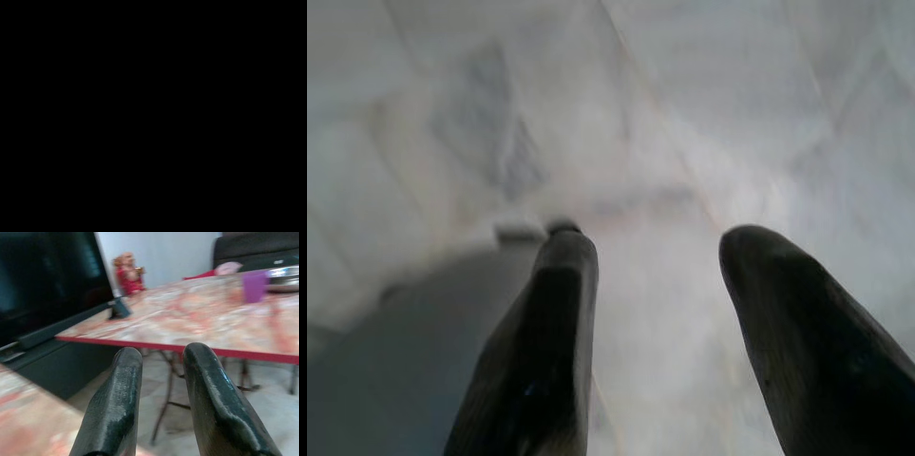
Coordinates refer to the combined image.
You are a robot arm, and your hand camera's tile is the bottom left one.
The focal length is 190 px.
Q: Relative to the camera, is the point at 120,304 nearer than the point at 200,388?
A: No.
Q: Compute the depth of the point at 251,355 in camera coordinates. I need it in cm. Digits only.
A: 37.8
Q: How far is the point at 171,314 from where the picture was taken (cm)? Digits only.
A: 72.6
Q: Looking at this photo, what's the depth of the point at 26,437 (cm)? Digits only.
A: 28.6
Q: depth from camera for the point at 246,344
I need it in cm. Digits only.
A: 40.3
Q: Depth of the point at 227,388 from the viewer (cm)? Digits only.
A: 6.3
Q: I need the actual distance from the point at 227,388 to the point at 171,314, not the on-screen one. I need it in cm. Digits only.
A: 67.9
